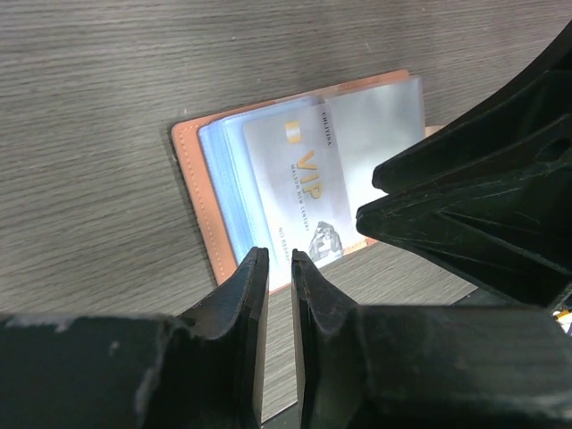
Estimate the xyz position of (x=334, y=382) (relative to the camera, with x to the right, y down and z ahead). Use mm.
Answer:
(7, 24, 50)

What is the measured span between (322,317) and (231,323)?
19 millimetres

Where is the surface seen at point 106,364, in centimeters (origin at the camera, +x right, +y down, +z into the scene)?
(-1.6, 1.3, 3.1)

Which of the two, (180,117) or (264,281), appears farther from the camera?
(180,117)

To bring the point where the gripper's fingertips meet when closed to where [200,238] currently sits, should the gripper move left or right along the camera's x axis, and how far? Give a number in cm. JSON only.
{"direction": "left", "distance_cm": 4.1}

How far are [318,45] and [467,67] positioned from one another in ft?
0.445

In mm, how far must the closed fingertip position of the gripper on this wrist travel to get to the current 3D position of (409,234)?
57

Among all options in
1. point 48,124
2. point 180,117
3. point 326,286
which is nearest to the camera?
point 326,286

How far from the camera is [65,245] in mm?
153

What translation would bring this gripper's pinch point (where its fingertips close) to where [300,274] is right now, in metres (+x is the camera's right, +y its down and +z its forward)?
(0.008, 0.000, -0.037)

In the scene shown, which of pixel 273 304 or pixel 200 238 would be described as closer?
pixel 200 238

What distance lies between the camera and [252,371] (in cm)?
7.9

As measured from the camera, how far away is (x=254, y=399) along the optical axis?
86 mm

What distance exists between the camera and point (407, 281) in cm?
27.0

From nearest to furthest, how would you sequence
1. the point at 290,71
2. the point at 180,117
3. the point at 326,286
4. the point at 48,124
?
the point at 326,286 → the point at 48,124 → the point at 180,117 → the point at 290,71

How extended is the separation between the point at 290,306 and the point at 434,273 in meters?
0.135

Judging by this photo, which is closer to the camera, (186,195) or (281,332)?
(186,195)

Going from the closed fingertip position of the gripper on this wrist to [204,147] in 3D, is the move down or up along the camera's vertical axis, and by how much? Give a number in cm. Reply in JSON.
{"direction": "up", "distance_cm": 5.1}

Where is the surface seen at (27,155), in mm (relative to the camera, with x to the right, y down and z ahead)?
(-106, -25, 141)

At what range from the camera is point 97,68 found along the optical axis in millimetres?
148

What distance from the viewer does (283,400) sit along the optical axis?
0.750 feet

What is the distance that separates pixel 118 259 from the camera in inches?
6.48

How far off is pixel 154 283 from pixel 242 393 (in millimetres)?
125

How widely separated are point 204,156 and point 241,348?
0.406ft

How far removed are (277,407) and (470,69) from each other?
280mm

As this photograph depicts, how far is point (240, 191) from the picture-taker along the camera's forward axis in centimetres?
18.0

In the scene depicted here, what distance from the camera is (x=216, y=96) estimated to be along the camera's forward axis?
0.175 meters
